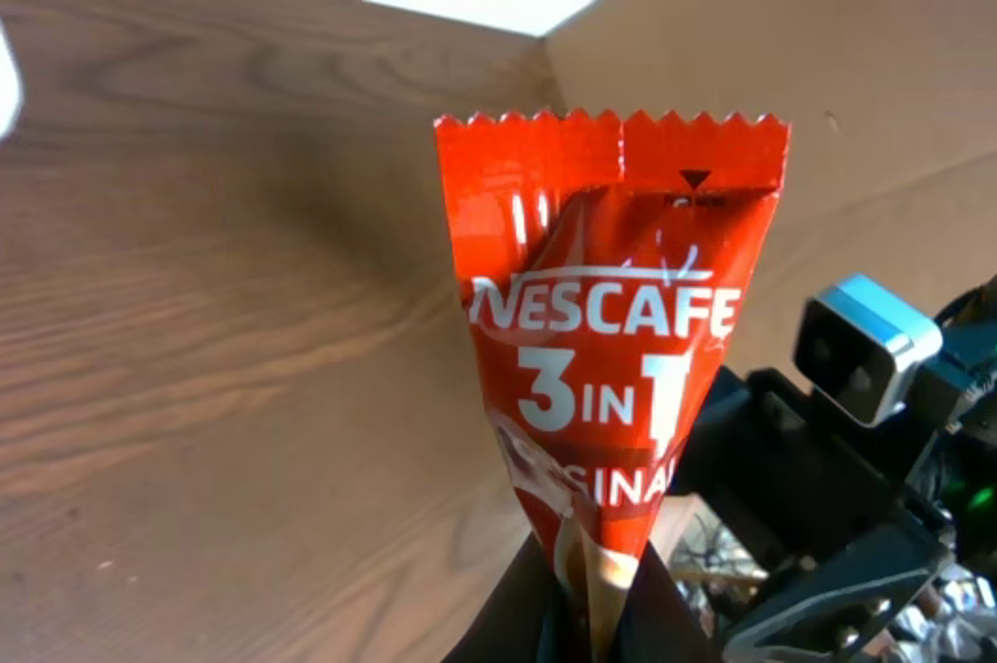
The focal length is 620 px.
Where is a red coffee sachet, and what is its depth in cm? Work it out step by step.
Position in the image: (613, 210)
Opposite edges: (611, 113), (611, 639)
Size in pixels = 639 - 113 = 526 px
Real size ≈ 6.1 cm
Depth = focal length * real size / size in pixels = 620 * 6.1 / 526 = 7.2 cm
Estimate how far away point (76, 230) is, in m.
0.39
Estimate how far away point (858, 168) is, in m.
0.82
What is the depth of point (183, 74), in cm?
47.2
